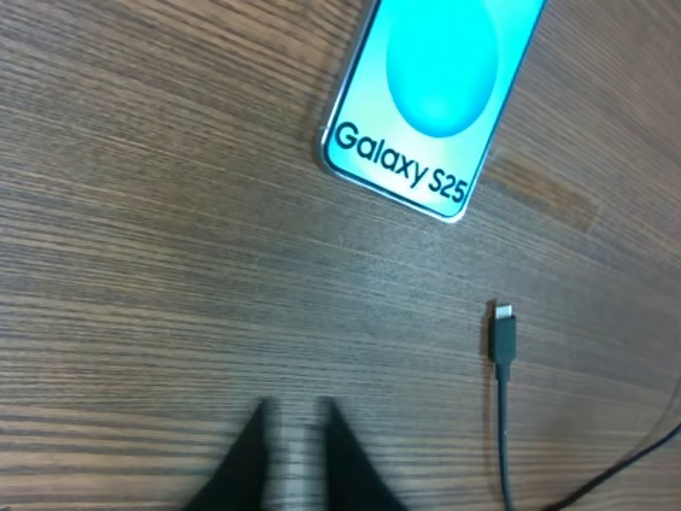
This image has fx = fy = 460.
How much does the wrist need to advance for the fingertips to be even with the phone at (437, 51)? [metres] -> It's 0.105 m.
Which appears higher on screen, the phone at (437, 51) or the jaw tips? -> The phone at (437, 51) is higher in the photo.
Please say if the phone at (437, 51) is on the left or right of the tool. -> The answer is right.
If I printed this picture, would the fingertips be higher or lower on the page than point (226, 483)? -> The fingertips are higher in the picture.
